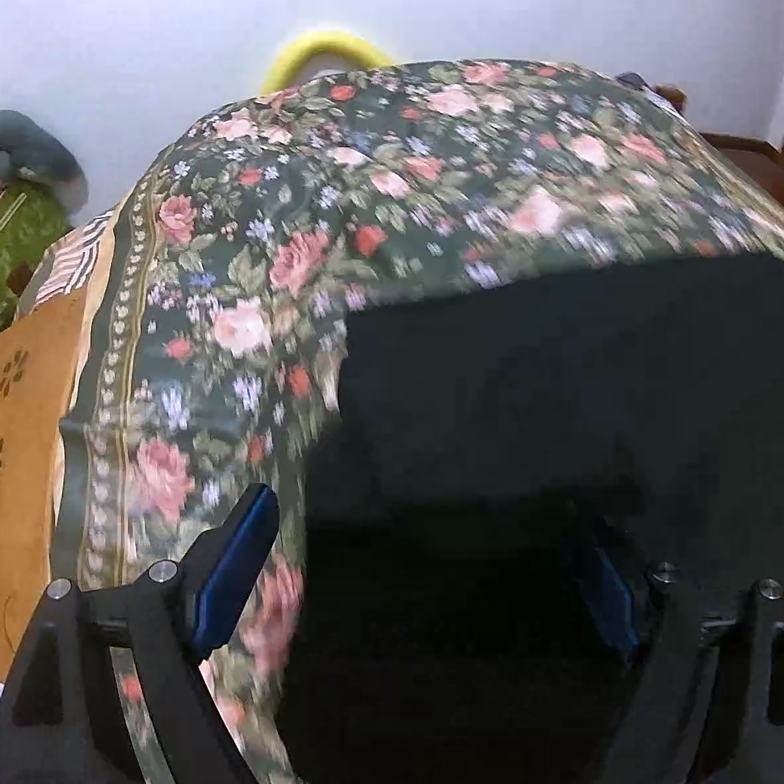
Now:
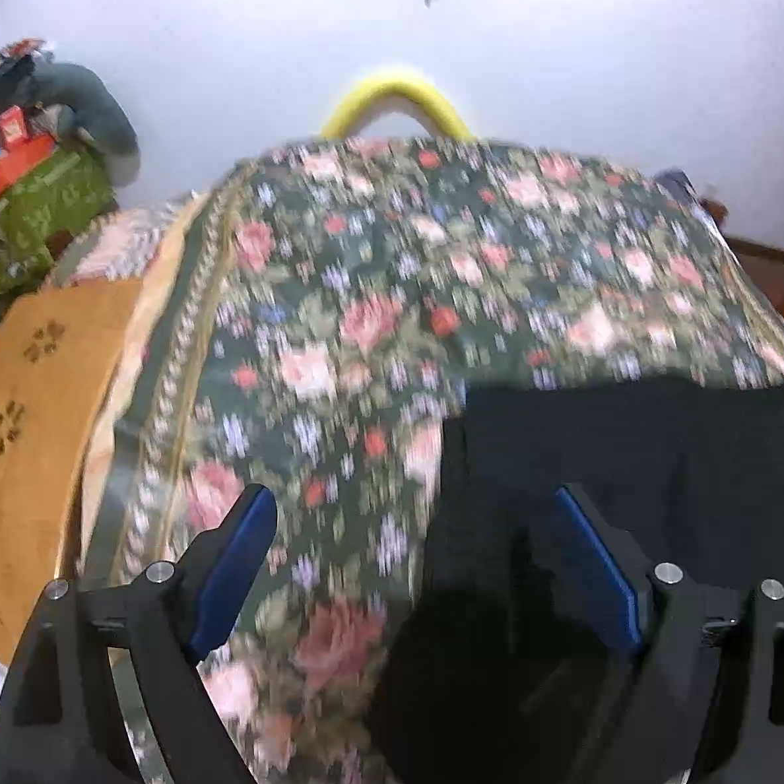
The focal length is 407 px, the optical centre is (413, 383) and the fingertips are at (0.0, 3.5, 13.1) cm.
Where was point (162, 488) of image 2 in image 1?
[113, 480]
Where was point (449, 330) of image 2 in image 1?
[374, 247]
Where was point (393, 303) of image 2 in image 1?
[318, 236]
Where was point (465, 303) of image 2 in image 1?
[391, 217]
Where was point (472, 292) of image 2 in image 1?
[399, 205]
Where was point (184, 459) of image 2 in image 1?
[127, 444]
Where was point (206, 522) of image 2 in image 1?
[162, 507]
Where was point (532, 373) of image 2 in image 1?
[467, 270]
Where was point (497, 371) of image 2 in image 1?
[431, 276]
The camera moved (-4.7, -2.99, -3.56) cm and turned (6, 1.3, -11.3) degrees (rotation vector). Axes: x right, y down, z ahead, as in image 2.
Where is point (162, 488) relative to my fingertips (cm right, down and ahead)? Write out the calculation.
Match in image 1: (113, 480)
Lens distortion: too large to triangulate
Depth by eye ≈ 25.1 cm
Right of the camera ≈ -18.5 cm
Down from the camera ≈ 7.8 cm
From the fingertips = (right, down, depth) - fingertips = (-18.5, 7.8, 25.1) - (0.0, 3.5, 13.1) = (-18.5, 4.3, 12.0) cm
Between the fingers? no
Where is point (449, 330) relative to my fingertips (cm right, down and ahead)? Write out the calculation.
Match in image 1: (374, 247)
Lens distortion: small
Corrected for the turn = (374, 247) rotated by (-6, -1.3, 11.3) degrees = (389, 287)
Disparity in x = 389 - 449 = -60 px
Pixels from centre = 389 - 413 = -24 px
Depth = (focal length · move right - pixels from centre · move ahead) / disparity = (407 · (-4.7) - (-24) · (-3.56)) / (-60) = (-1912.9 - 85.44) / (-60) = -1998.34 / (-60) = 33.3 cm
Right of the camera = (x - centre x) · depth / focal length = (449 - 413) · 33.3 / 407 = 2.9 cm
Down from the camera = (y - centre y) · depth / focal length = (330 - 383) · 33.3 / 407 = -4.3 cm
From the fingertips = (right, down, depth) - fingertips = (2.9, -4.3, 33.3) - (0.0, 3.5, 13.1) = (2.9, -7.8, 20.2) cm
Between the fingers? no
